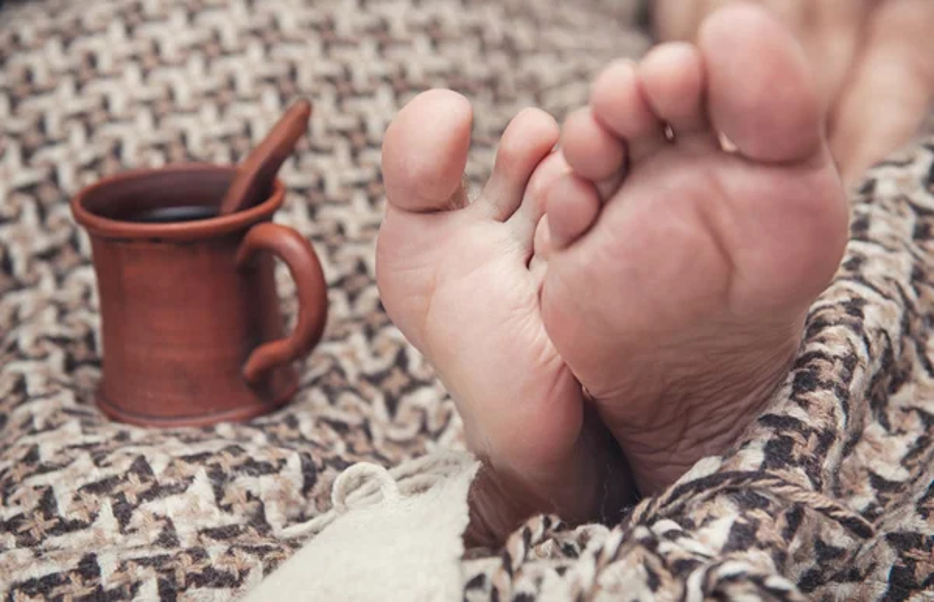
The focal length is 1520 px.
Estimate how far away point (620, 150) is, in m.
0.457
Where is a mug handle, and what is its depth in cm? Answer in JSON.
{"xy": [305, 291], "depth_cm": 61.1}
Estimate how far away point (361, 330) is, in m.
0.710
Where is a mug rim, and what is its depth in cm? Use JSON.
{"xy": [172, 227], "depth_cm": 59.5}
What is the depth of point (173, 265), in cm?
60.6
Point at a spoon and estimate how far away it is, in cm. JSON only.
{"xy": [266, 159], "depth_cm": 62.4}
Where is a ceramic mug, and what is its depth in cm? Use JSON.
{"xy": [193, 297], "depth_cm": 61.3}
